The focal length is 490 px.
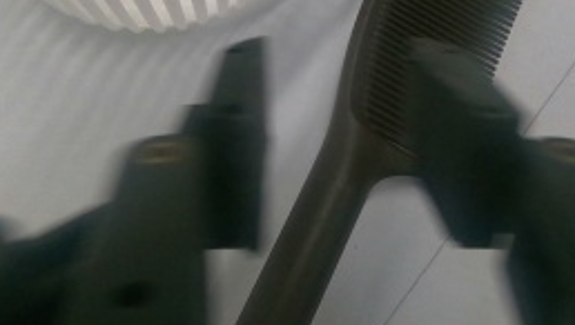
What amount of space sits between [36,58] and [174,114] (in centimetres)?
4.7

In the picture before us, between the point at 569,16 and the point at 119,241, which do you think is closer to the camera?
the point at 119,241

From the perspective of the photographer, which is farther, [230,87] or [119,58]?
[119,58]

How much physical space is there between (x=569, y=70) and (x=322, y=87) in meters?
0.090

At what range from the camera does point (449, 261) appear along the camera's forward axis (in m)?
0.153

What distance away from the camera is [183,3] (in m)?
0.131

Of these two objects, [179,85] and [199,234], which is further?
[179,85]

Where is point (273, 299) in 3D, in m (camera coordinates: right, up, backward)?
(-0.004, -0.037, -0.134)

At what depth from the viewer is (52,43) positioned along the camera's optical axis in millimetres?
154

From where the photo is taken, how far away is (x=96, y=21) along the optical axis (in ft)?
0.470

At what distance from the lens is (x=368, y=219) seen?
15.3 centimetres

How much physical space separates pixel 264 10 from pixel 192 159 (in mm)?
95

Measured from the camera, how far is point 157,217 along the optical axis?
69 mm

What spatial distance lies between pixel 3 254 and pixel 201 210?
0.084 ft

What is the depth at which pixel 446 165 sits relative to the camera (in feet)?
0.309

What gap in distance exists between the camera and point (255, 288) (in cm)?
13.7

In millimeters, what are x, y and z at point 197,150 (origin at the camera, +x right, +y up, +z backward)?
(-15, 2, -84)

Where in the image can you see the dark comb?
(442, 1)
